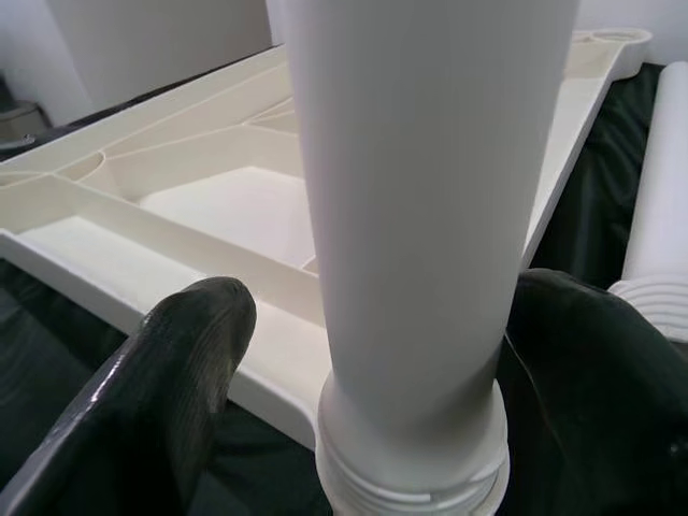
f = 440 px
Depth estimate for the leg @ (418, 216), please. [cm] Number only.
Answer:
5.6
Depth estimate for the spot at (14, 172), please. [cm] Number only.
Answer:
25.4
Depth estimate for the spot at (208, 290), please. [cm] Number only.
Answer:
8.1
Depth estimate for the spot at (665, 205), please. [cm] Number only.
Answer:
20.1
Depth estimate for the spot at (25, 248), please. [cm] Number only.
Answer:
21.2
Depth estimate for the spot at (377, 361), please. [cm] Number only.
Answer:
7.0
